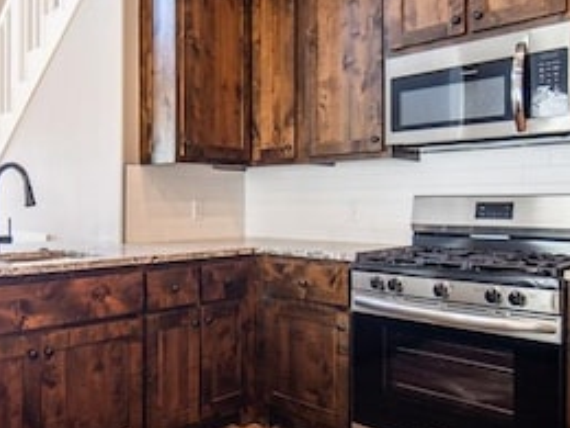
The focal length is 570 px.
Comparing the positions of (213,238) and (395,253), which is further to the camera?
(213,238)

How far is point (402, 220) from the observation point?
329cm

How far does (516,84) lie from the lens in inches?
97.6

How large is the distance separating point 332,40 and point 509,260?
1.45 meters

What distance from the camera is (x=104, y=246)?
2.90 m

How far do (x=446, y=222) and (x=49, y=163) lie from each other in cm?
240

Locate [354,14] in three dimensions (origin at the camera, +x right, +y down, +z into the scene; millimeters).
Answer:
(326, -1043, 3071)

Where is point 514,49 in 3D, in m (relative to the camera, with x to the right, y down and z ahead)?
(0.89, -0.67, 2.52)

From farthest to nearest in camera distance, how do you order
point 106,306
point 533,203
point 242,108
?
1. point 242,108
2. point 533,203
3. point 106,306

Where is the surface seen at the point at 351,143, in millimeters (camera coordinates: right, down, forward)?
(315, -371, 3097)

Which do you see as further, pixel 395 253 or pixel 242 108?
pixel 242 108

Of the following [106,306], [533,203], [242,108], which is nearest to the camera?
[106,306]

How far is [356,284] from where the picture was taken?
2.65 metres

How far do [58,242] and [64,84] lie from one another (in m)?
1.02

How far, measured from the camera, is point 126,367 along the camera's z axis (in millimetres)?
2489

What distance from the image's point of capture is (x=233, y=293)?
9.84 ft

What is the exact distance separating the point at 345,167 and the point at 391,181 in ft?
0.99

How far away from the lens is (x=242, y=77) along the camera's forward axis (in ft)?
11.3

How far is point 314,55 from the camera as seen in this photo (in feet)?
10.6

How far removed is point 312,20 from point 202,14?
24.2 inches

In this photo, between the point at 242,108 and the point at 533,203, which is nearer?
the point at 533,203

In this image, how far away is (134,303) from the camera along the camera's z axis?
251cm

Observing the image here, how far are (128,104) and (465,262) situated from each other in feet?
6.19
